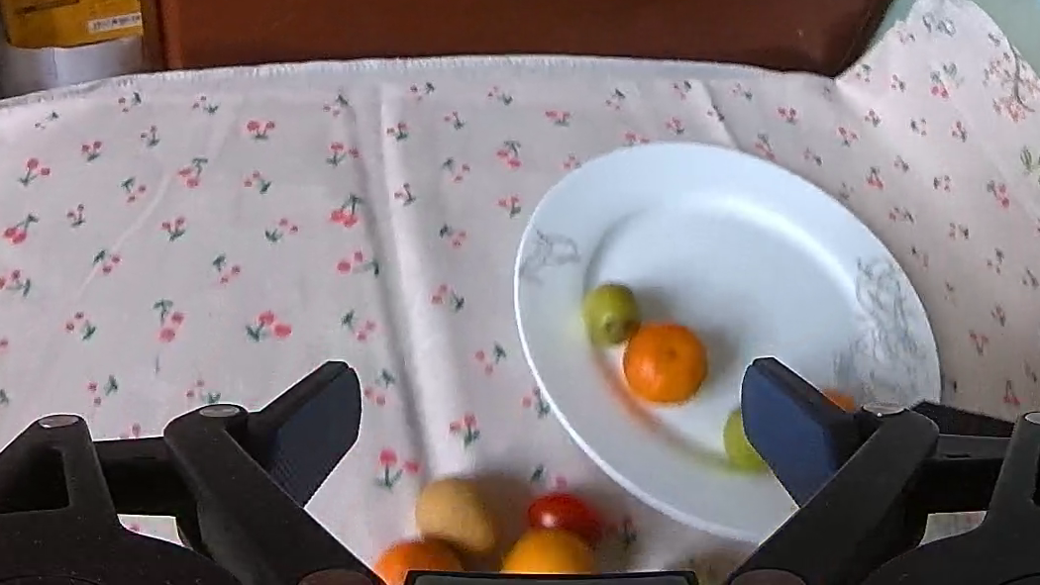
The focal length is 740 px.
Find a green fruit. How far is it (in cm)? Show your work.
Location: (610, 312)
Edge pixels: (602, 284), (620, 344)
Size in pixels = sqrt((620 - 602)^2 + (344 - 284)^2) = 63 px
Physical size ≈ 2.4 cm
Depth = focal length * physical size / size in pixels = 740 * 2.4 / 63 = 28.2 cm
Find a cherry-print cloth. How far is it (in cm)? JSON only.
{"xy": [126, 253], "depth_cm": 27.1}
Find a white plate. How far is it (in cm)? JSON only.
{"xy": [726, 244], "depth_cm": 34.8}
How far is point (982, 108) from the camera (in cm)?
38.7
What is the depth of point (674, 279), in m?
0.326
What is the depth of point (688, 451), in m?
0.263
